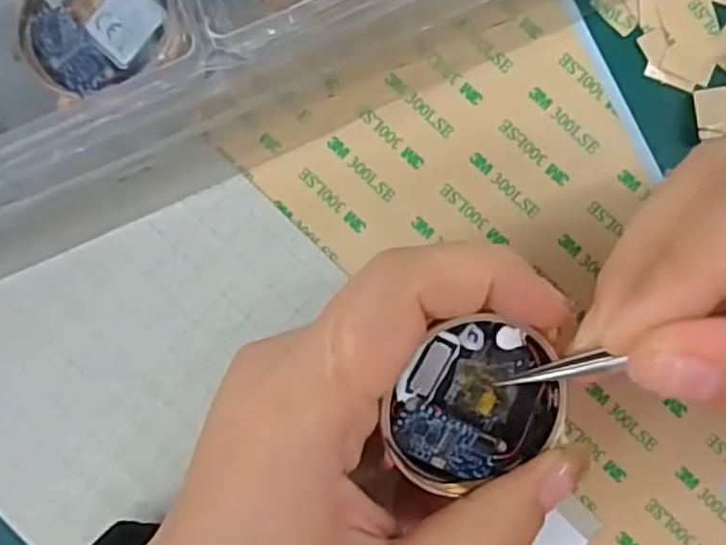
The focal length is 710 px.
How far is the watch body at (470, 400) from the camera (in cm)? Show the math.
Edge pixels: (380, 409), (565, 409)
True span ~ 4.3 cm
Span in pixels = 565 - 380 = 185 px
Distance = focal length * true span / span in pixels = 710 * 4.3 / 185 = 16.5 cm
